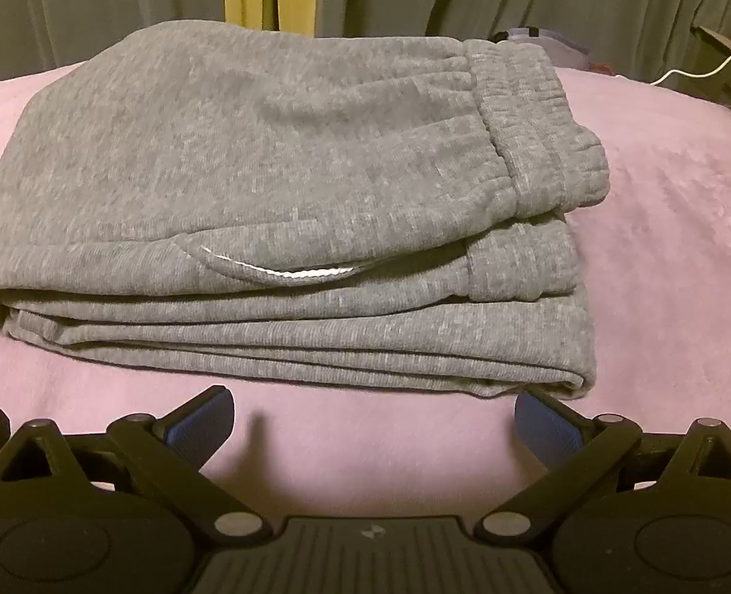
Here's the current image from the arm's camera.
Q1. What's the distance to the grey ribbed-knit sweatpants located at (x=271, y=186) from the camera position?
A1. about 19.7 centimeters

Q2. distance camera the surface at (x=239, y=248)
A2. about 15.3 centimeters

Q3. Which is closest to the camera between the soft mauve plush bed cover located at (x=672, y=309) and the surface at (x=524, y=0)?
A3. the soft mauve plush bed cover located at (x=672, y=309)

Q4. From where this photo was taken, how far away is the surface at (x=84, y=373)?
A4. about 18.2 centimeters

